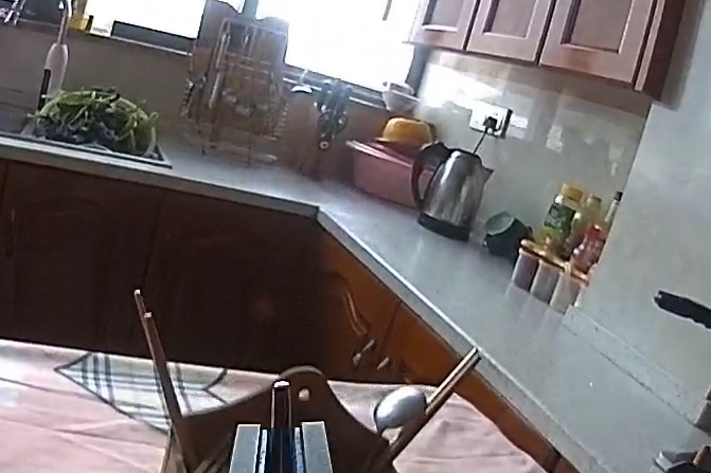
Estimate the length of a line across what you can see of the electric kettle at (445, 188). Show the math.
Real span ≈ 19.1 cm
Edges: (411, 177), (479, 200)
Span in the image = sqrt((479 - 411)^2 + (200 - 177)^2) = 72 px
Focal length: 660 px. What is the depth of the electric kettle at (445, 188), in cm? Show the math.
Depth = focal length * real span / span in the image = 660 * 19.1 / 72 = 175.1 cm
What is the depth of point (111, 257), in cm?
144.5
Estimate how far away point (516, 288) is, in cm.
131.9
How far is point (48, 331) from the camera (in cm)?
147.3
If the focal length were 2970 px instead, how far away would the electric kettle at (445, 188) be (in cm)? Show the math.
Depth = focal length * real span / span in the image = 2970 * 19.1 / 72 = 787.9 cm
